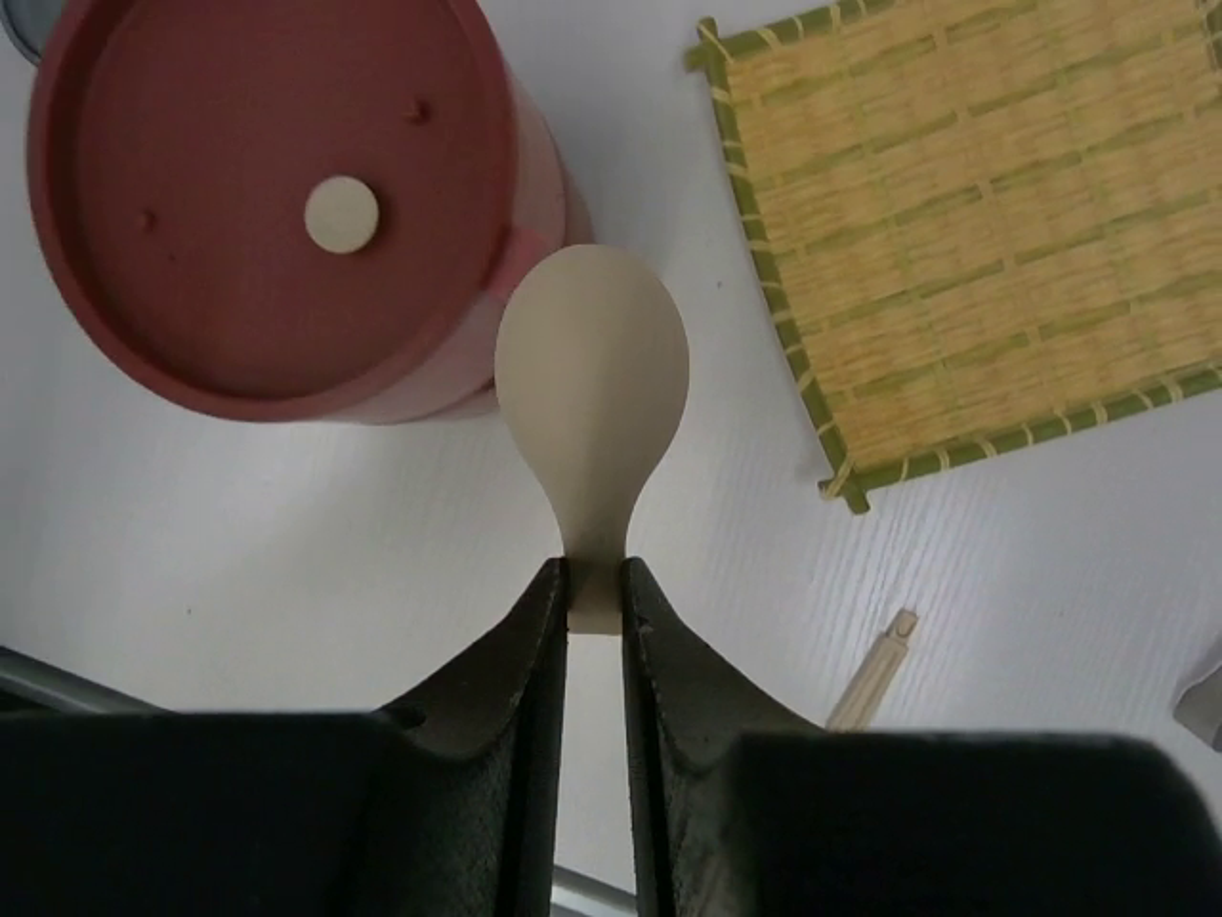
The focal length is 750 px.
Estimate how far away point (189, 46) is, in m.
0.213
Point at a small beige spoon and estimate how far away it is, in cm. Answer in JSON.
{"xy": [592, 363], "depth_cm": 13.7}
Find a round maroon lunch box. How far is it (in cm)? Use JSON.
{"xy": [268, 191], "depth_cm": 21.3}
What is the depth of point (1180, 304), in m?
0.316
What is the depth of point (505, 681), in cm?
8.7
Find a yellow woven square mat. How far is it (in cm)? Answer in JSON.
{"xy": [974, 230], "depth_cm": 32.9}
